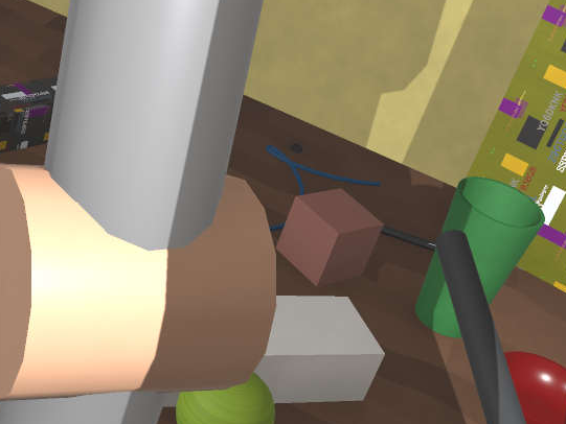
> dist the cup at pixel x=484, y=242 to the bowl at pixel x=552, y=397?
128 mm.
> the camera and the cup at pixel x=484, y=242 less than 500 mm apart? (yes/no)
No.
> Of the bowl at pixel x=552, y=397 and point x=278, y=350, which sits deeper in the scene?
The bowl at pixel x=552, y=397.
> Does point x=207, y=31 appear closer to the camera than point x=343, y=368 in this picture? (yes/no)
Yes.
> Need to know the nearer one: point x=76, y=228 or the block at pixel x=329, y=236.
Point x=76, y=228.
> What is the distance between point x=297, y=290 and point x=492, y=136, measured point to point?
238 mm.
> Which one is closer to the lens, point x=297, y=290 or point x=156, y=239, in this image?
Point x=156, y=239.
